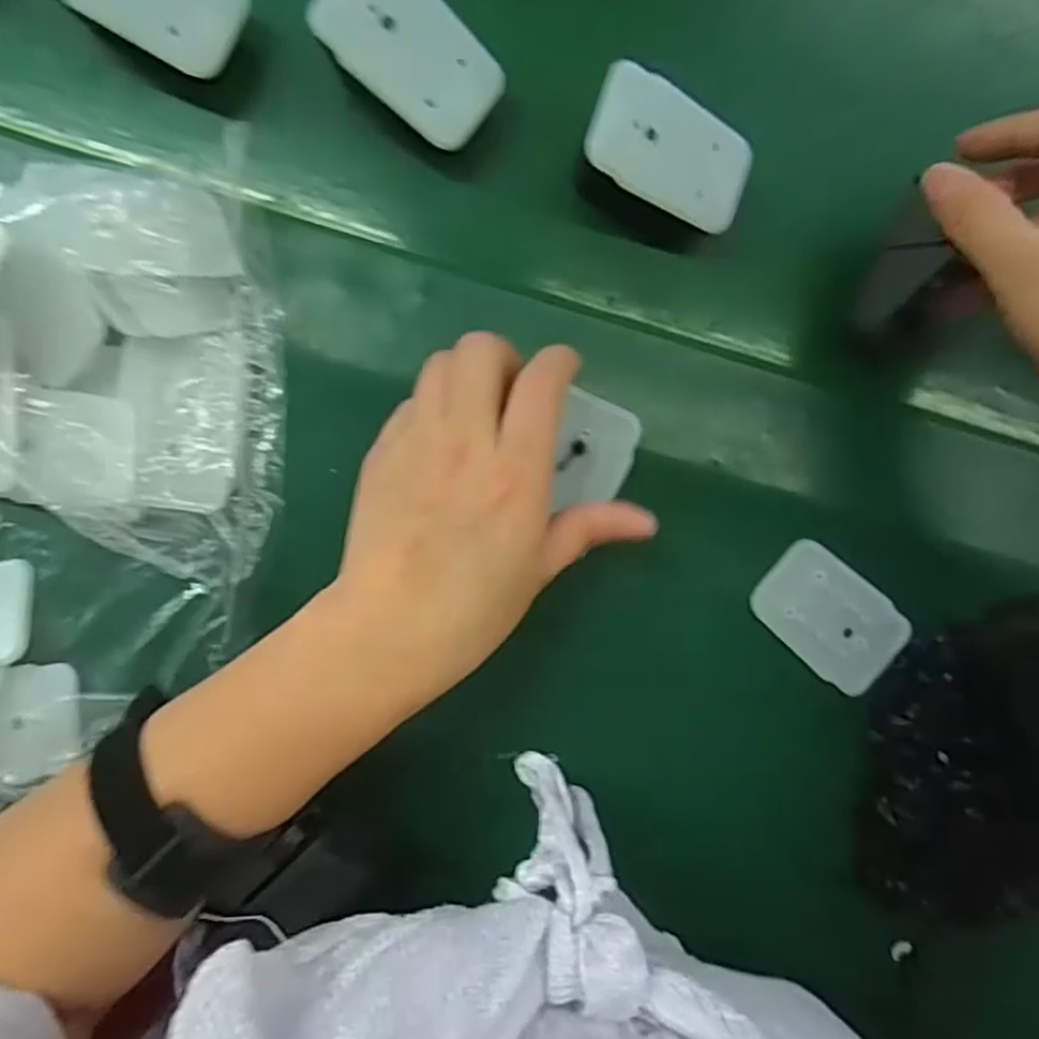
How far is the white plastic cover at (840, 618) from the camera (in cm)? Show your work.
Opposite edges: (772, 566), (887, 668)
True span ~ 6.9 cm
Span in the image = sqrt((887 - 772)**2 + (668 - 566)**2) = 154 px
Focal length ~ 730 px
Distance = focal length * true span / span in the image = 730 * 6.9 / 154 = 32.7 cm
